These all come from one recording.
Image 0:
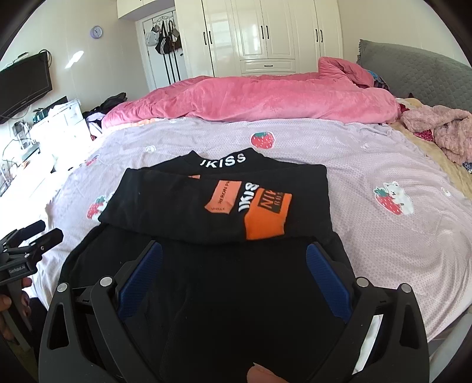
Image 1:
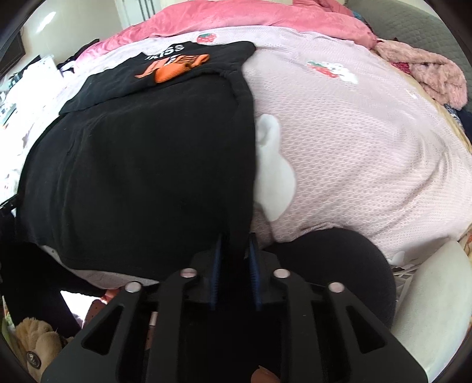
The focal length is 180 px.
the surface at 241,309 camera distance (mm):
92
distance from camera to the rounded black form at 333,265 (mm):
96
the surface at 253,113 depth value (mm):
136
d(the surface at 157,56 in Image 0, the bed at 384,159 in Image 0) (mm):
3720
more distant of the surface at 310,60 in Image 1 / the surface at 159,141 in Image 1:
surface at 310,60 in Image 1
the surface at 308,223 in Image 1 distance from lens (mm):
121
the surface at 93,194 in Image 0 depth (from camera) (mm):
358
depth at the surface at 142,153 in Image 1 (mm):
135
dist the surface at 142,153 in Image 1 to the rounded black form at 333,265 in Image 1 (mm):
165
